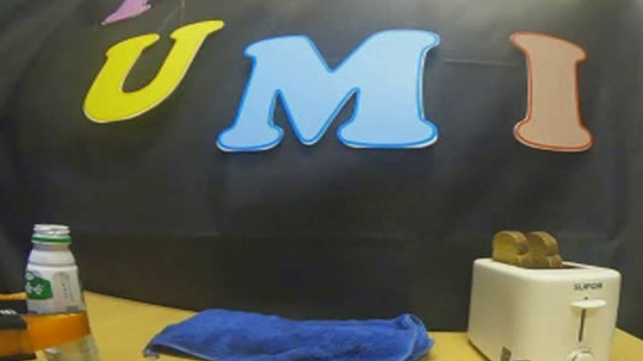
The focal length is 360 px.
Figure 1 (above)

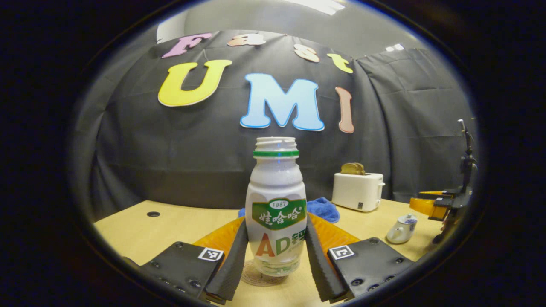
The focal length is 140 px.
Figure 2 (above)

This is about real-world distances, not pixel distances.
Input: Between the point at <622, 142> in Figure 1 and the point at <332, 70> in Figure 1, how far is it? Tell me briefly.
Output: They're about 55.2 cm apart.
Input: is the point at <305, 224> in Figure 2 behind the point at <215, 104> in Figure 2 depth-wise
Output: No
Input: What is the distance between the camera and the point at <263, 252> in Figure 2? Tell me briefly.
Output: The point at <263, 252> in Figure 2 sits about 9.6 cm away.
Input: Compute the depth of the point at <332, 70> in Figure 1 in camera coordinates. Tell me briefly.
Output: Somewhere near 62.6 cm.
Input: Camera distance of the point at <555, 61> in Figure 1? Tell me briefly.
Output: 54.2 cm.
